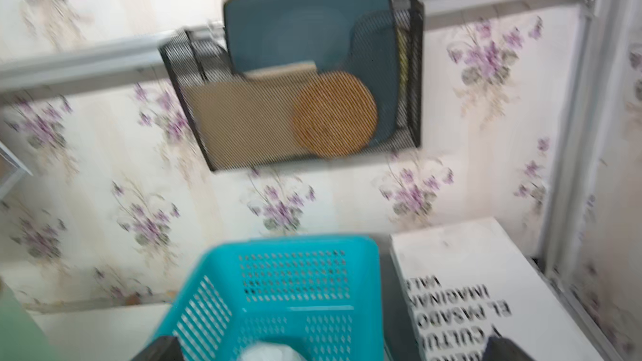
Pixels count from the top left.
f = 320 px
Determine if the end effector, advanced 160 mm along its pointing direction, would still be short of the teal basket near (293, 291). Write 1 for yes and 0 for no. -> 1
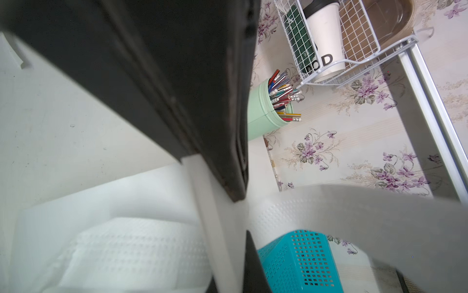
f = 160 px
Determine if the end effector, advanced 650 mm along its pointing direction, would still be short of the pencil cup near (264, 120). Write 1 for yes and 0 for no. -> 0
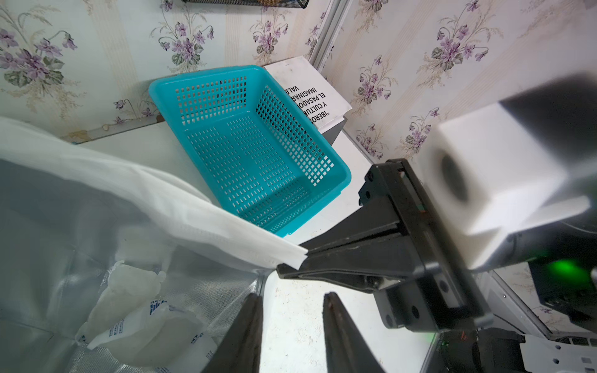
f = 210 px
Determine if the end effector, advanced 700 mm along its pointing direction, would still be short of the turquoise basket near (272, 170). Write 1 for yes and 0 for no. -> 0
